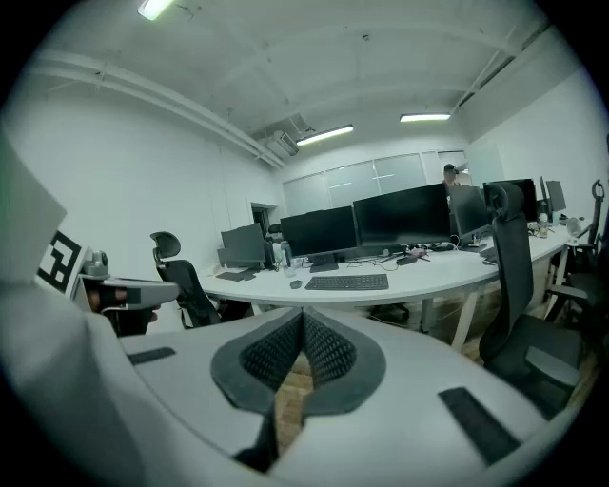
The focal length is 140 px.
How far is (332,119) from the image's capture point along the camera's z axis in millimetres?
2978

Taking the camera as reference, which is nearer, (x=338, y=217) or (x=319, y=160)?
(x=338, y=217)

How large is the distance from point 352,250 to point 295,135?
3.481 meters

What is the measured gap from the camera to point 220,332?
6.3 cm

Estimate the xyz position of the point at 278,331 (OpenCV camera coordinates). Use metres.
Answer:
(-0.015, 0.055, 0.076)

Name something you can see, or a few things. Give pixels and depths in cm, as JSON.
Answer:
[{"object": "mouse", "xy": [297, 282], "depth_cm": 82.6}]

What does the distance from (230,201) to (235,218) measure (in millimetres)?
310

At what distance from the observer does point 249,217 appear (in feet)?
8.893

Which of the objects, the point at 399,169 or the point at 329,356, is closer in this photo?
the point at 329,356

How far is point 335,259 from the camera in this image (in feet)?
3.748

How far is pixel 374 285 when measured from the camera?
0.612 m

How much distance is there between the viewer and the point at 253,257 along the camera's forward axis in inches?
47.75

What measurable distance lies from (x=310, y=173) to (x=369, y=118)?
6.718 feet

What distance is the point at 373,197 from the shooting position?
904mm

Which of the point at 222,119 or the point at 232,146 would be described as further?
the point at 232,146

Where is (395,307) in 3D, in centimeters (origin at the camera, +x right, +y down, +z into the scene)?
(103.1, 78.0, 137.7)

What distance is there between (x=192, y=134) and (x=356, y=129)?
11.179ft

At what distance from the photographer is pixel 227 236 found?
4.705 feet
